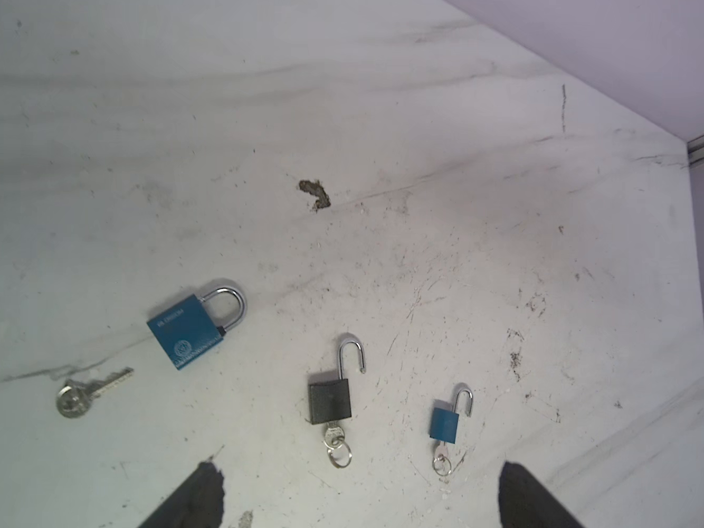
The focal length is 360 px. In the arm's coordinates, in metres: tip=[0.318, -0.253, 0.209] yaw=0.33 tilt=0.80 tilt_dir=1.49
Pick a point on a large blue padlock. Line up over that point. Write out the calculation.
Large blue padlock: at (196, 330)
Going straight down, the gripper lands at: (263, 420)
Error right in the picture: about -0.052 m
Error up in the picture: about 0.059 m
Picture right, in the arm's axes = (cos(yaw), sin(yaw)) = (cos(0.33), sin(0.33)) = (0.946, 0.324)
Picture up, in the arm's axes = (-sin(yaw), cos(yaw)) = (-0.324, 0.946)
Move = error right * picture right + error up * picture up = -0.052 * (0.946, 0.324) + 0.059 * (-0.324, 0.946) = (-0.068, 0.039) m
New position = tip + move = (0.318, -0.253) + (-0.068, 0.039) = (0.250, -0.214) m
Distance to move = sqrt((-0.068)^2 + 0.039^2) = 0.078 m
Lined up to begin with (within 0.02 m)? 0.078 >= 0.02, so no
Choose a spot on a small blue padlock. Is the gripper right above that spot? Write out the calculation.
Small blue padlock: at (445, 423)
Going straight down, the gripper lands at: (263, 420)
Error right in the picture: about 0.153 m
Error up in the picture: about -0.007 m
Picture right, in the arm's axes = (cos(yaw), sin(yaw)) = (cos(0.33), sin(0.33)) = (0.946, 0.324)
Picture up, in the arm's axes = (-sin(yaw), cos(yaw)) = (-0.324, 0.946)
Move = error right * picture right + error up * picture up = 0.153 * (0.946, 0.324) + (-0.007) * (-0.324, 0.946) = (0.147, 0.043) m
New position = tip + move = (0.318, -0.253) + (0.147, 0.043) = (0.465, -0.210) m
Distance to move = sqrt(0.147^2 + 0.043^2) = 0.153 m
Lined up (within 0.02 m)? 0.153 >= 0.02, so no
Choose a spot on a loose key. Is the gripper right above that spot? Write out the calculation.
Loose key: at (90, 395)
Going straight down, the gripper lands at: (263, 420)
Error right in the picture: about -0.109 m
Error up in the picture: about 0.018 m
Picture right, in the arm's axes = (cos(yaw), sin(yaw)) = (cos(0.33), sin(0.33)) = (0.946, 0.324)
Picture up, in the arm's axes = (-sin(yaw), cos(yaw)) = (-0.324, 0.946)
Move = error right * picture right + error up * picture up = -0.109 * (0.946, 0.324) + 0.018 * (-0.324, 0.946) = (-0.109, -0.018) m
New position = tip + move = (0.318, -0.253) + (-0.109, -0.018) = (0.209, -0.271) m
Distance to move = sqrt((-0.109)^2 + (-0.018)^2) = 0.110 m
Lined up (within 0.02 m)? 0.110 >= 0.02, so no
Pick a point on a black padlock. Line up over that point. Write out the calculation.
Black padlock: at (330, 402)
Going straight down, the gripper lands at: (263, 420)
Error right in the picture: about 0.047 m
Error up in the picture: about 0.011 m
Picture right, in the arm's axes = (cos(yaw), sin(yaw)) = (cos(0.33), sin(0.33)) = (0.946, 0.324)
Picture up, in the arm's axes = (-sin(yaw), cos(yaw)) = (-0.324, 0.946)
Move = error right * picture right + error up * picture up = 0.047 * (0.946, 0.324) + 0.011 * (-0.324, 0.946) = (0.041, 0.026) m
New position = tip + move = (0.318, -0.253) + (0.041, 0.026) = (0.359, -0.227) m
Distance to move = sqrt(0.041^2 + 0.026^2) = 0.049 m
Lined up to begin with (within 0.02 m)? 0.049 >= 0.02, so no
